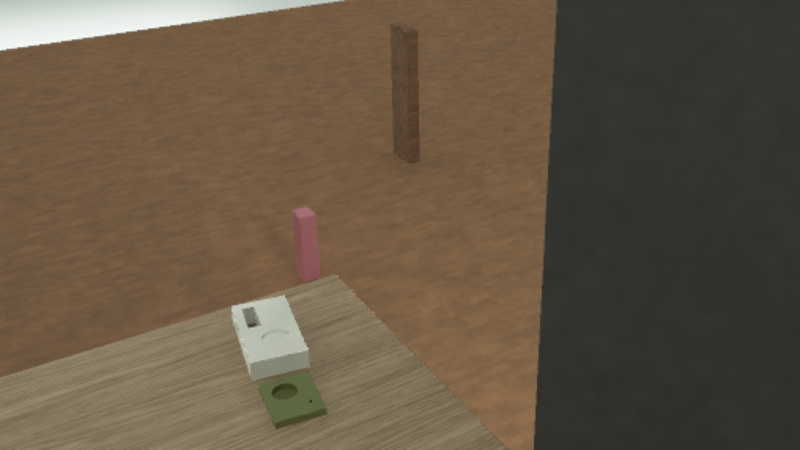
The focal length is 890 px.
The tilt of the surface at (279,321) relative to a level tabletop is 1°.
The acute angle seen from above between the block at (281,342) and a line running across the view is 71°.
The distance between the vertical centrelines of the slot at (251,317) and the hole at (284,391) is 131 millimeters.
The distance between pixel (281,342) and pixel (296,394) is 84 millimeters.
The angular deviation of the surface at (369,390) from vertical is 90°.
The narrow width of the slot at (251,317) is 15 millimeters.
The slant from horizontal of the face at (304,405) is 2°.
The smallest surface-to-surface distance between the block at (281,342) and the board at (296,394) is 17 millimeters.
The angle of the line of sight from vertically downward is 62°.
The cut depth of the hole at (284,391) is 7 millimeters.
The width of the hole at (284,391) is 27 millimeters.
